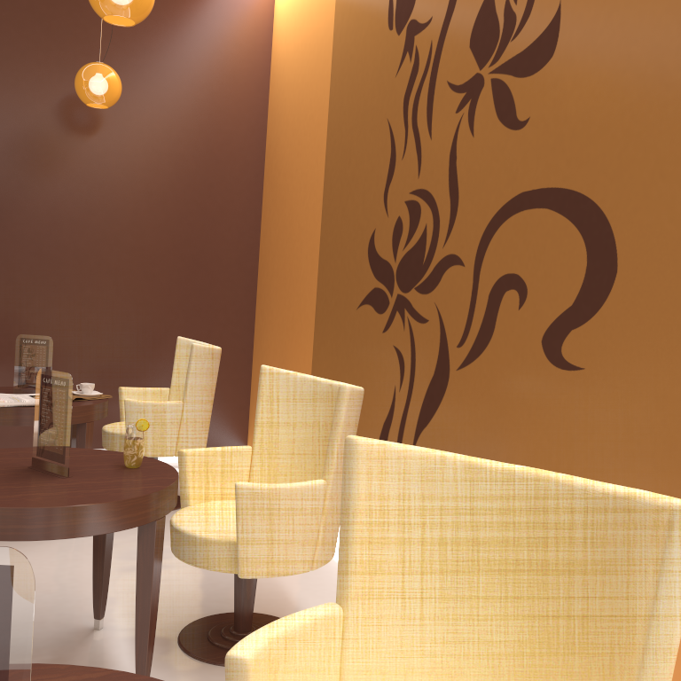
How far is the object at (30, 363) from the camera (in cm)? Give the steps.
Edges: (32, 334), (32, 388)
Actual span ≈ 29.9 cm
Span in pixels = 388 − 334 = 54 px
Focal length ≈ 790 px
Distance = focal length × actual span / span in pixels = 790 × 29.9 / 54 = 437.4 cm
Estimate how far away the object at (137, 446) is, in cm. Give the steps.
Edges: (140, 418), (132, 468)
Actual span ≈ 17.8 cm
Span in pixels = √((140 − 132)² + (468 − 418)²) = 51 px
Distance = focal length × actual span / span in pixels = 790 × 17.8 / 51 = 275.7 cm
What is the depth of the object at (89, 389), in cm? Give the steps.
Edges: (73, 393), (101, 392)
Actual span ≈ 16.3 cm
Span in pixels = √((101 − 73)² + (393 − 392)²) = 28 px
Distance = focal length × actual span / span in pixels = 790 × 16.3 / 28 = 459.9 cm
